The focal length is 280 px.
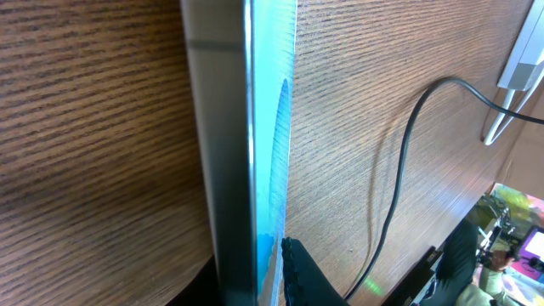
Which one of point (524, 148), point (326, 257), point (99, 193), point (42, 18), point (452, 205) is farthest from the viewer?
point (524, 148)

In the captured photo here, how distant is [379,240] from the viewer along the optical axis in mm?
273

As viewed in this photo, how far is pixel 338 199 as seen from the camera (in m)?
0.178

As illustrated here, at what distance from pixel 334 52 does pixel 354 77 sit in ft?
0.073

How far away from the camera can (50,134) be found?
6.6 cm

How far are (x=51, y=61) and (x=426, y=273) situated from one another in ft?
1.855

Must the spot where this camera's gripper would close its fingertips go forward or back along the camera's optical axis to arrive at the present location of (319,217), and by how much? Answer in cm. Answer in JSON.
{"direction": "forward", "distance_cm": 7.5}

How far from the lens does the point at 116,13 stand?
0.210ft

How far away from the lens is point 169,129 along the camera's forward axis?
8.4 centimetres

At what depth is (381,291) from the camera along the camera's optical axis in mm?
379

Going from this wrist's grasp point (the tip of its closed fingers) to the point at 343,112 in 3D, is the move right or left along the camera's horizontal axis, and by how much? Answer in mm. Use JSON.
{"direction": "right", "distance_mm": 37}

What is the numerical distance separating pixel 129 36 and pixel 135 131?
2.5cm

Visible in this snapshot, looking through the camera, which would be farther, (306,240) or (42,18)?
(306,240)

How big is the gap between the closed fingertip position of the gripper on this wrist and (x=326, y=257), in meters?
0.126

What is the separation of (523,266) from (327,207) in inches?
95.66

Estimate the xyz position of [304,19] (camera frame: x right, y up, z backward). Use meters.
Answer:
(0.012, 0.049, -0.101)

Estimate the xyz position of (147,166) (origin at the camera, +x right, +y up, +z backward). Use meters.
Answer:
(-0.039, -0.004, -0.085)

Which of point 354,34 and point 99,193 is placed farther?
point 354,34

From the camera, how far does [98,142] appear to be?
0.073 m

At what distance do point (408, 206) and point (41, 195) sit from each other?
0.300 metres

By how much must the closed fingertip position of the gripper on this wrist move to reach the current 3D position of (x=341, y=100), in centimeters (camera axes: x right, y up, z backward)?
(3.5, 6.0, -4.0)

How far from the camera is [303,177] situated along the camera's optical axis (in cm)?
14.1

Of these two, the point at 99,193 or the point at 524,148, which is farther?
the point at 524,148

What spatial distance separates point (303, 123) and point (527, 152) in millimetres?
799

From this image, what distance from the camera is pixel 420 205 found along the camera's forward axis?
320 mm

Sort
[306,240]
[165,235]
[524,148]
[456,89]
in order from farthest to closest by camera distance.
1. [524,148]
2. [456,89]
3. [306,240]
4. [165,235]

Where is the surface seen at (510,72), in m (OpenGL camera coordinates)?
(0.264, 0.090, -0.302)
